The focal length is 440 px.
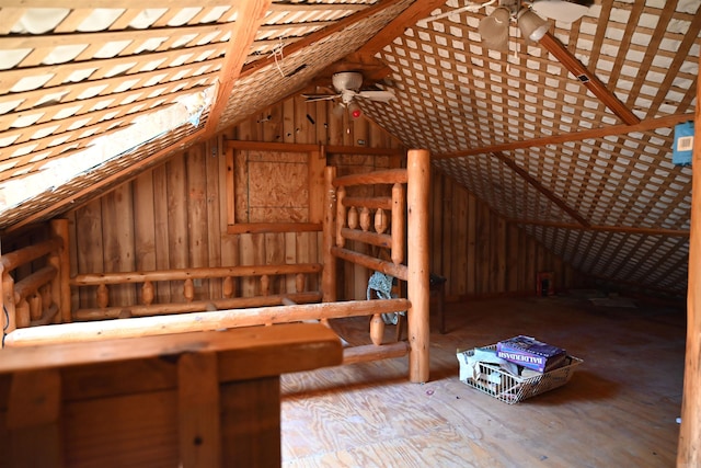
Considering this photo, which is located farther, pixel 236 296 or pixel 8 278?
pixel 236 296

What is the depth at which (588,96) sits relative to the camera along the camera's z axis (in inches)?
118

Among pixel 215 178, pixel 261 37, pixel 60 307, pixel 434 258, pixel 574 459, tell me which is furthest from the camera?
pixel 434 258

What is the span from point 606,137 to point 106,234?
449cm

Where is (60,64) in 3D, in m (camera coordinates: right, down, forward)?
(-0.68, -0.40, 1.04)

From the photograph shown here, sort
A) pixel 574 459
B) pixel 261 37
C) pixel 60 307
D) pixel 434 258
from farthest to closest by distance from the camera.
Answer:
pixel 434 258 → pixel 60 307 → pixel 574 459 → pixel 261 37

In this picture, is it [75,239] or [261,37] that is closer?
[261,37]

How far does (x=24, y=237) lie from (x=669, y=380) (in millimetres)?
5371

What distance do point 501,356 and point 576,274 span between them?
13.5ft

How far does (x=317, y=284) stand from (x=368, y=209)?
157 cm

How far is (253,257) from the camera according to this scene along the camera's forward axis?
194 inches

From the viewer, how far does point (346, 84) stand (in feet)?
12.9

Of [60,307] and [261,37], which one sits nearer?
[261,37]

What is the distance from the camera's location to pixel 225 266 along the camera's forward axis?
4.60 metres

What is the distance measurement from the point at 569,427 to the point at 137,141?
9.28ft

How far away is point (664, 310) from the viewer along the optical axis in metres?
5.32

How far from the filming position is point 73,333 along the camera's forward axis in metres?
2.39

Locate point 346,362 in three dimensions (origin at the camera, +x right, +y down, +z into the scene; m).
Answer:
(-0.03, 0.88, 3.05)

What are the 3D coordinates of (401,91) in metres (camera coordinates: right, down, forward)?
(0.50, -1.39, 4.36)

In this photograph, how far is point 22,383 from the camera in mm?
601

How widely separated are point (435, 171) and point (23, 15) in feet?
17.1

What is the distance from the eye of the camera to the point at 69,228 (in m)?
4.21

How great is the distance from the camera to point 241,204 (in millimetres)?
4875
